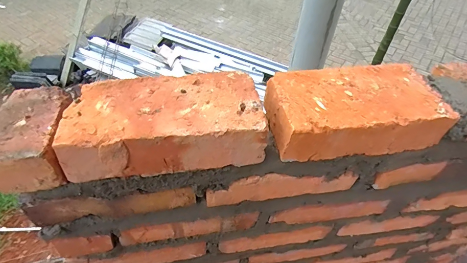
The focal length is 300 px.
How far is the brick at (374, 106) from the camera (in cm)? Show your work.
Edge pixels: (269, 130), (459, 113)
True span ≈ 18.2 cm
Span in pixels = √((459 - 269)² + (130 - 113)²) = 191 px
Depth = focal length × true span / span in pixels = 300 × 18.2 / 191 = 28.6 cm
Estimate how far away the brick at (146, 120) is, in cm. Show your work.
Edge pixels: (52, 142), (267, 122)
True span ≈ 18.6 cm
Span in pixels = √((267 - 52)² + (142 - 122)²) = 216 px
Depth = focal length × true span / span in pixels = 300 × 18.6 / 216 = 25.8 cm
